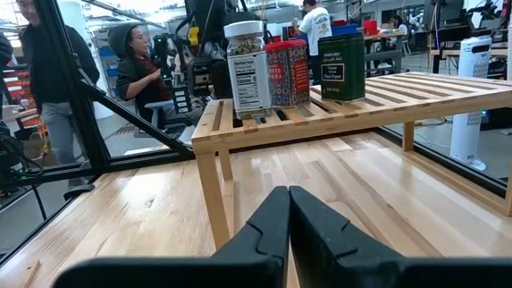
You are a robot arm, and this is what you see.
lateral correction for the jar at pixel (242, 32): left
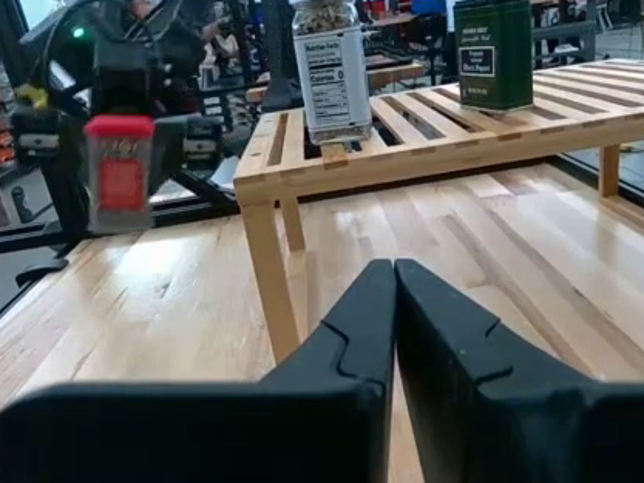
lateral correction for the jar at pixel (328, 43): left
